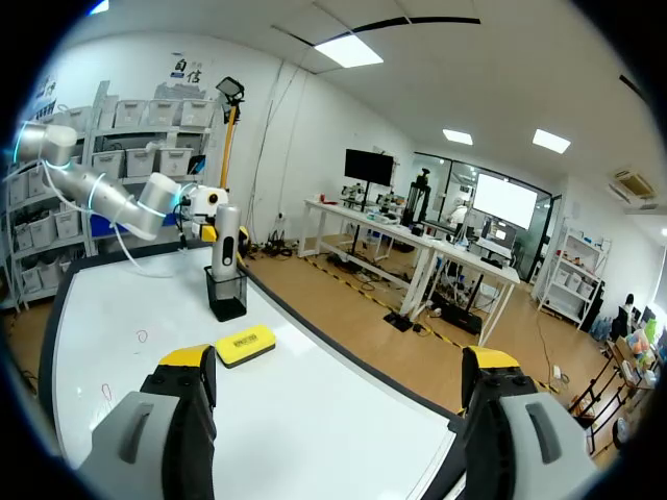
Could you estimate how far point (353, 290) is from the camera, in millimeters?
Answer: 2298
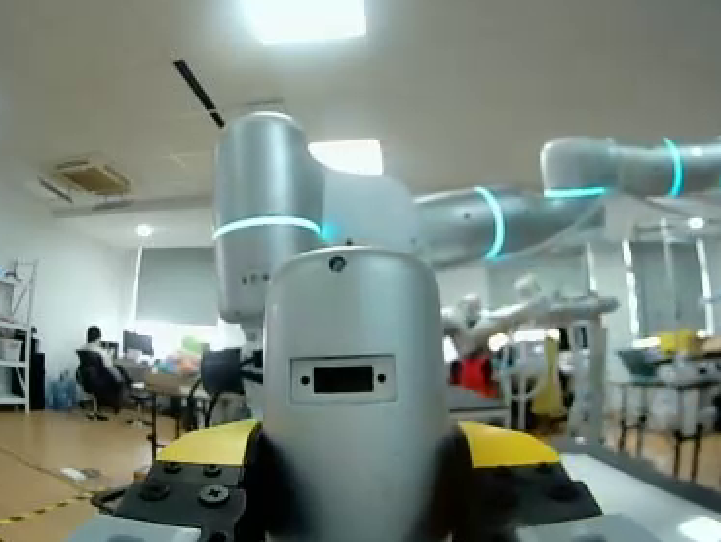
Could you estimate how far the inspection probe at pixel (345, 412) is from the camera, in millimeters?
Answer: 86
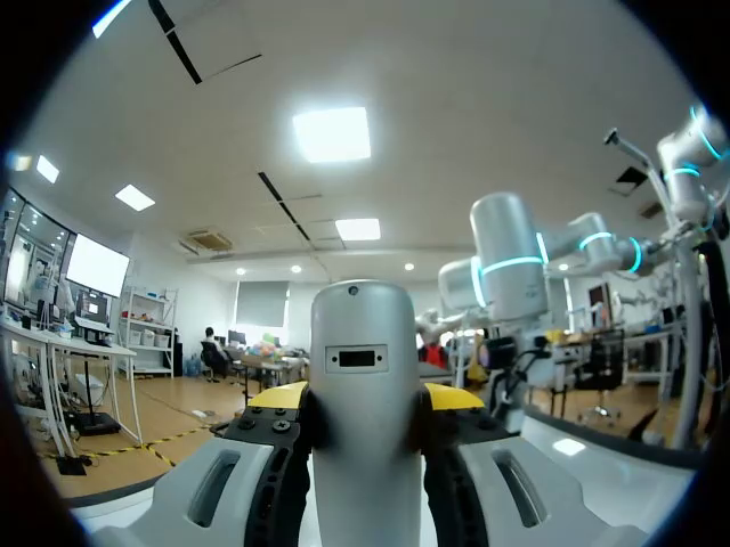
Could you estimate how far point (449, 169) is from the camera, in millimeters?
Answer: 2252
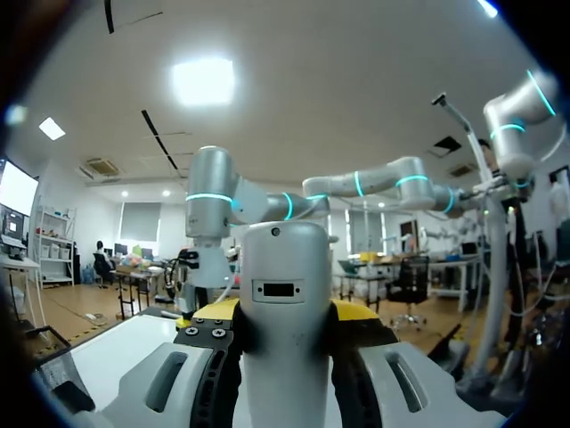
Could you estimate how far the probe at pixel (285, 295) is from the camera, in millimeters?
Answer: 79
